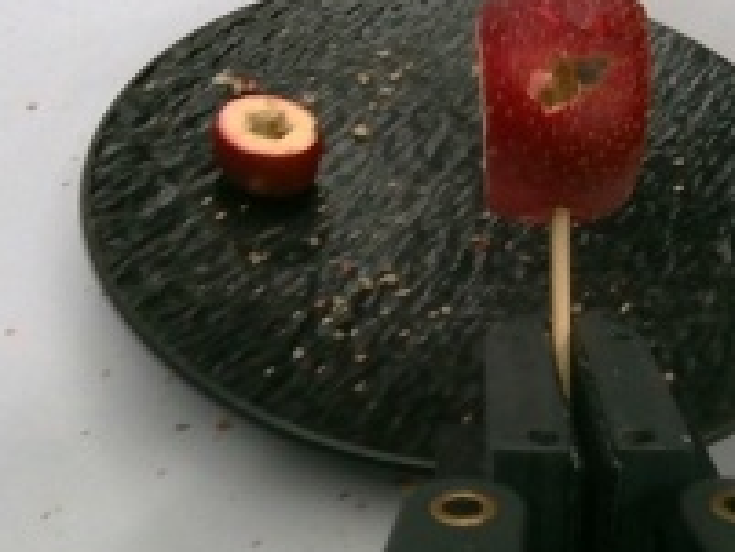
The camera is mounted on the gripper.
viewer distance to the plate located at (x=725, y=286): 0.199 m
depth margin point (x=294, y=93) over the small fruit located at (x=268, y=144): 0.045 m
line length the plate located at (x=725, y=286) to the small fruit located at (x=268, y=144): 0.126 m
